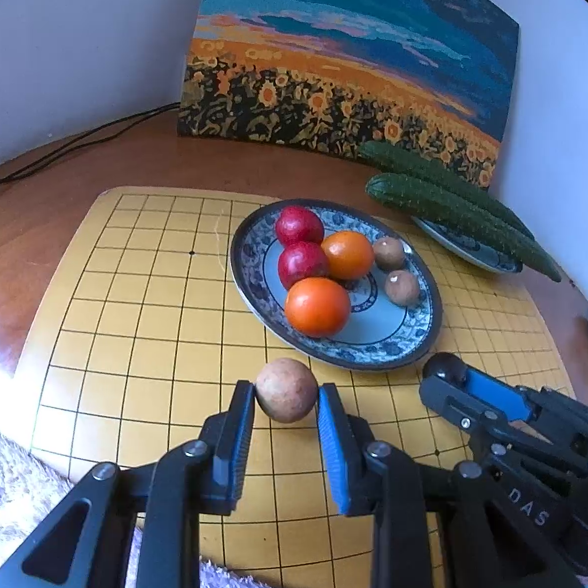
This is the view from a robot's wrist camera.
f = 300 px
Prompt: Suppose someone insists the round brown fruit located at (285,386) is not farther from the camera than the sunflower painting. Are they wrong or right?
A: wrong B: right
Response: B: right

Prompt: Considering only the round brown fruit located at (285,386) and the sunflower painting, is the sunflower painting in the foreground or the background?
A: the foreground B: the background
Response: B: the background

